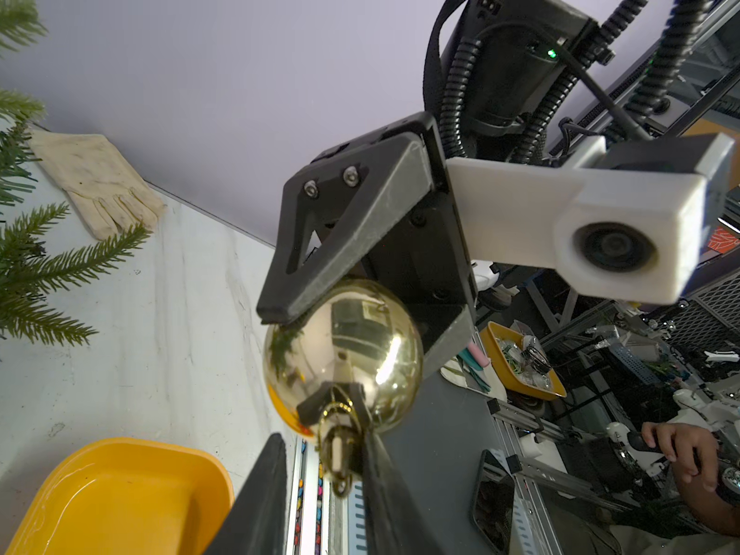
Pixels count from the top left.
What distance is the tray @ x=133, y=496 from the robot's fingertips? Measure in meters. Return JSON.
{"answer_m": 0.352}

